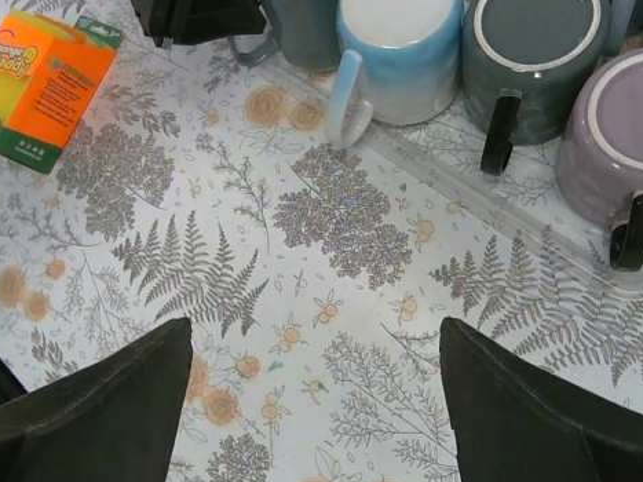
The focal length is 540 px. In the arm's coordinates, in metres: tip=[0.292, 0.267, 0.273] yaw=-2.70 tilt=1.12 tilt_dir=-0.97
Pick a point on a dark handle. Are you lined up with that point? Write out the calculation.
Dark handle: at (631, 238)
Going straight down, the gripper lands at: (430, 362)
Error right in the image ≈ 0.125 m
Error up in the image ≈ 0.065 m
Image right, in the arm's axes = (cos(yaw), sin(yaw)) = (cos(-2.70), sin(-2.70)) = (-0.904, -0.427)
Image up, in the arm's axes = (-sin(yaw), cos(yaw)) = (0.427, -0.904)
Move = error right * image right + error up * image up = 0.125 * (-0.904, -0.427) + 0.065 * (0.427, -0.904) = (-0.085, -0.112) m
Target = tip + move = (0.292, 0.267) + (-0.085, -0.112) = (0.207, 0.155) m
Distance to move = sqrt((-0.085)^2 + (-0.112)^2) = 0.141 m
Lined up (within 0.02 m)? 0.141 >= 0.02, so no
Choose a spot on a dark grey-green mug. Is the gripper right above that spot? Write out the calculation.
Dark grey-green mug: at (536, 29)
Going straight down, the gripper lands at: (430, 362)
Error right in the image ≈ 0.083 m
Error up in the image ≈ 0.189 m
Image right, in the arm's axes = (cos(yaw), sin(yaw)) = (cos(-2.70), sin(-2.70)) = (-0.904, -0.427)
Image up, in the arm's axes = (-sin(yaw), cos(yaw)) = (0.427, -0.904)
Move = error right * image right + error up * image up = 0.083 * (-0.904, -0.427) + 0.189 * (0.427, -0.904) = (0.006, -0.206) m
Target = tip + move = (0.292, 0.267) + (0.006, -0.206) = (0.298, 0.061) m
Distance to move = sqrt(0.006^2 + (-0.206)^2) = 0.206 m
Lined up (within 0.02 m)? 0.206 >= 0.02, so no
